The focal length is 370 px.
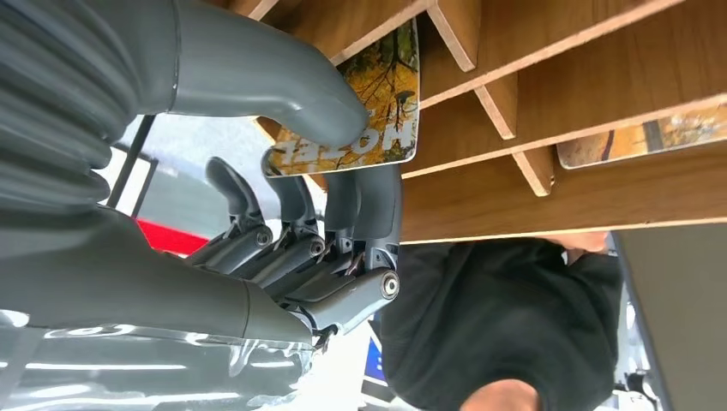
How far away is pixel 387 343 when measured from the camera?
653mm

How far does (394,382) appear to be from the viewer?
0.622 m

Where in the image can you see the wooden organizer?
[549, 103]

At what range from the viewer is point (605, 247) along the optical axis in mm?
660

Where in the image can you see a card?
(393, 97)
